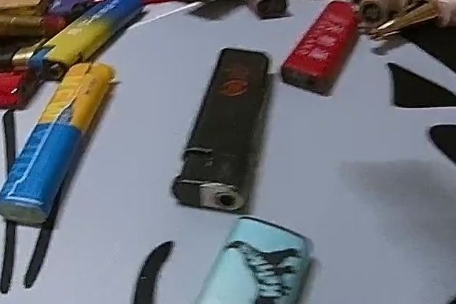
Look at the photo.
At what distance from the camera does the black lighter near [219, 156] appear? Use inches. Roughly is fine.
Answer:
6 in
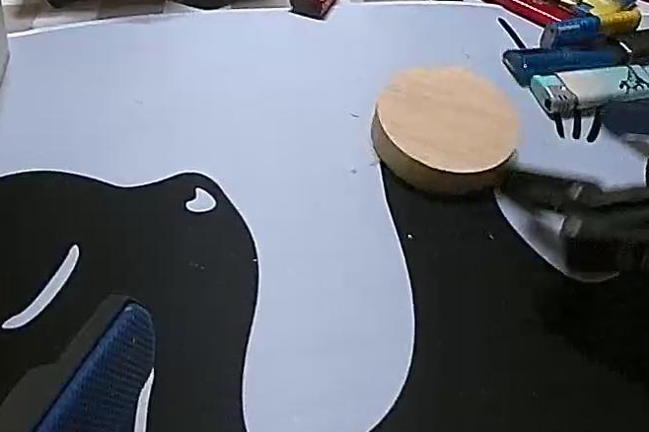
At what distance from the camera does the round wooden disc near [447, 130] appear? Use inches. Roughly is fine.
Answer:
11 in
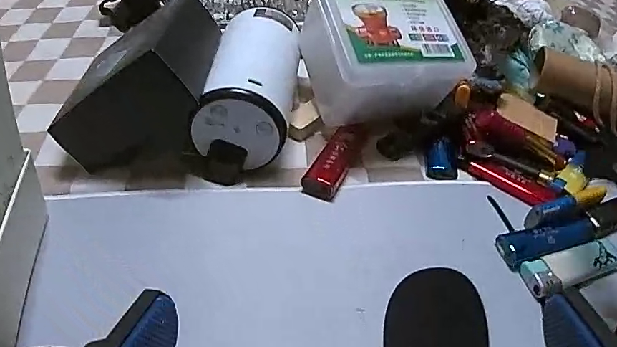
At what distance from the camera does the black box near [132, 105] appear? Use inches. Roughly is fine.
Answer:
9 in
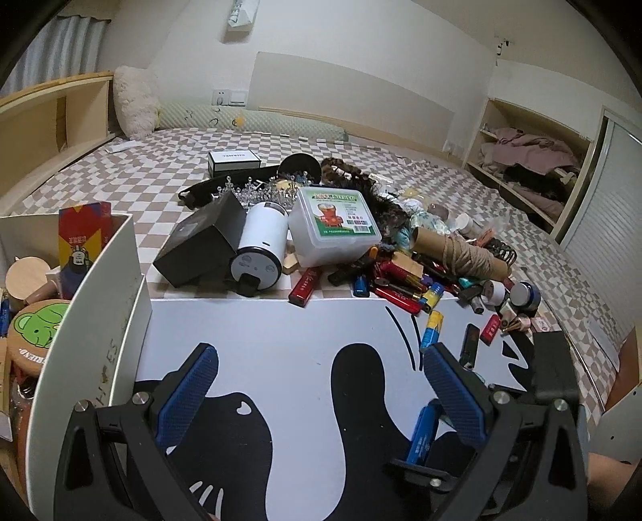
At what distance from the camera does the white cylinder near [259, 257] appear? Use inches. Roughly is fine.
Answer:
10 in
